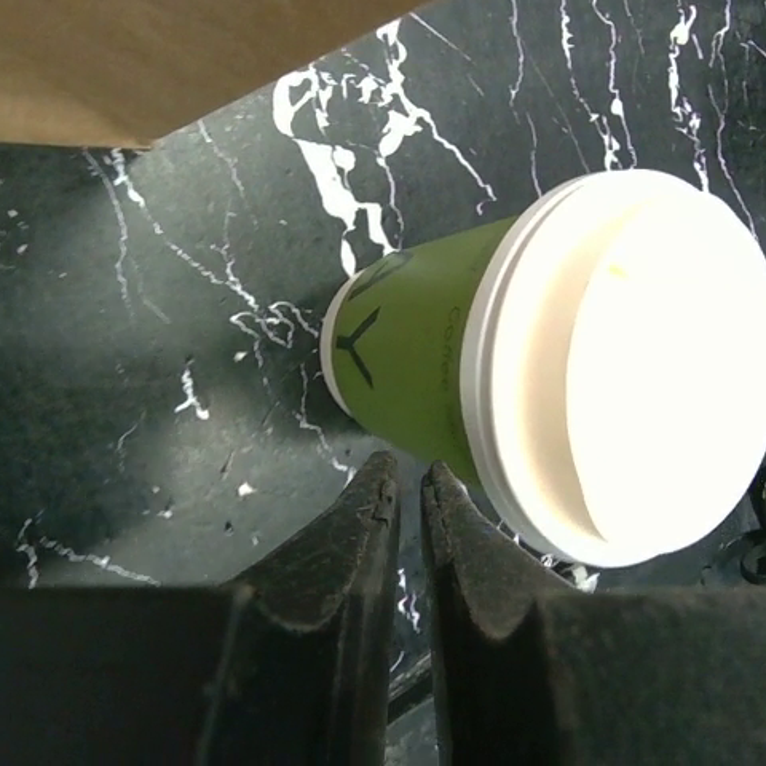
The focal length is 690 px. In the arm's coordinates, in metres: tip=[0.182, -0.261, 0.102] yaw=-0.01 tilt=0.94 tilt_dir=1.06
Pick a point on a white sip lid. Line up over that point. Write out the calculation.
White sip lid: pixel (626, 334)
Spot straight below the gripper: (258, 422)
Gap right in the image ≈ 0.029 m
Gap up in the image ≈ 0.030 m
Image right, in the arm's axes = (cos(yaw), sin(yaw)) = (cos(-0.01), sin(-0.01)) = (1.000, -0.010)
Image up, in the arm's axes = (-sin(yaw), cos(yaw)) = (0.010, 1.000)
Move = gap right · image right + gap up · image up = 0.029 · (1.000, -0.010) + 0.030 · (0.010, 1.000) = (0.029, 0.030) m
New position = tip + move = (0.182, -0.261) + (0.029, 0.030) = (0.211, -0.231) m
Length of the move = √(0.029² + 0.030²) = 0.042 m
Lined up already (within 0.02 m)? 0.042 ≥ 0.02, so no
